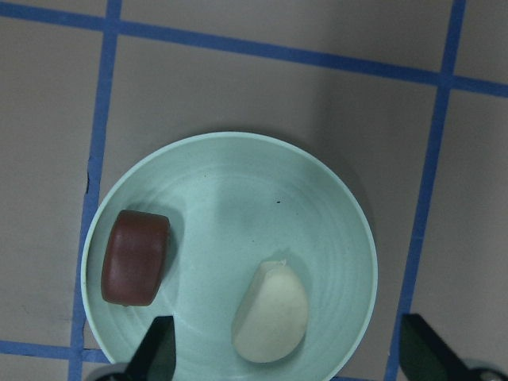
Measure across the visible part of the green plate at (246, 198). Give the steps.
Real size: about 19.6 cm
Edges: (82, 256), (375, 256)
Size in pixels = 375 - 82 = 293 px
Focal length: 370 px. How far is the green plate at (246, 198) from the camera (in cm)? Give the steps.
Distance = focal length * real size / size in pixels = 370 * 19.6 / 293 = 24.8 cm
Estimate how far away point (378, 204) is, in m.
0.273
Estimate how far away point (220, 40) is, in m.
0.257
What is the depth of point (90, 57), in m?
0.254
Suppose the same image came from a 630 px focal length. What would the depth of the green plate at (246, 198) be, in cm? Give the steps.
Distance = focal length * real size / size in pixels = 630 * 19.6 / 293 = 42.1 cm
